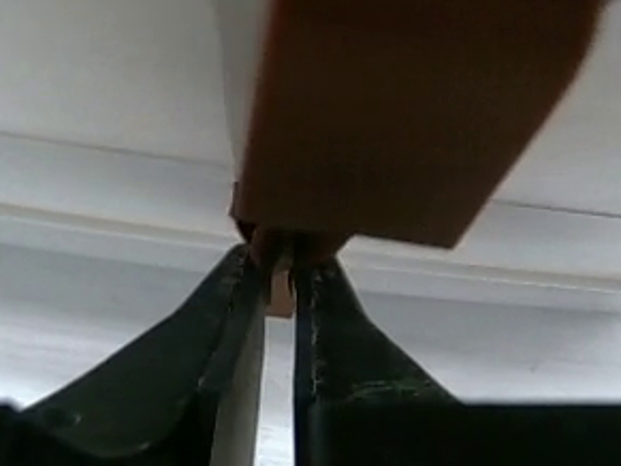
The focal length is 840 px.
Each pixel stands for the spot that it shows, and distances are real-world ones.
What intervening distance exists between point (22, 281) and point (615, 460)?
0.237 metres

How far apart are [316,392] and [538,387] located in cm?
19.6

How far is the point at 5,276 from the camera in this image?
249mm

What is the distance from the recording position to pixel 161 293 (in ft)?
0.833

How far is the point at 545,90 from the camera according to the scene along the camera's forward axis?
0.075m

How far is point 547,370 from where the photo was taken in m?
0.265

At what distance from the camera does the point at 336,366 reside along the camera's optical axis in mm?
91

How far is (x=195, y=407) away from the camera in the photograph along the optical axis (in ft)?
0.263

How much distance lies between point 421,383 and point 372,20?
0.038 meters

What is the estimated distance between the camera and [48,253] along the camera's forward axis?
251mm

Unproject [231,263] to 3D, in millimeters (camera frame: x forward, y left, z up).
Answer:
(132, 12, -5)

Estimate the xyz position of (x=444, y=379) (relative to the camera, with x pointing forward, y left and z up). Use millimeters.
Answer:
(261, -41, -45)

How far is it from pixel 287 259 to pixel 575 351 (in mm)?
158

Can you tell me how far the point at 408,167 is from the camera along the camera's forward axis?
3.66 inches

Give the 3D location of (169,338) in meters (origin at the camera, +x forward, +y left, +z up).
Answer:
(0.101, 0.017, -0.012)

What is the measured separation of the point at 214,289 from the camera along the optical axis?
0.119 meters
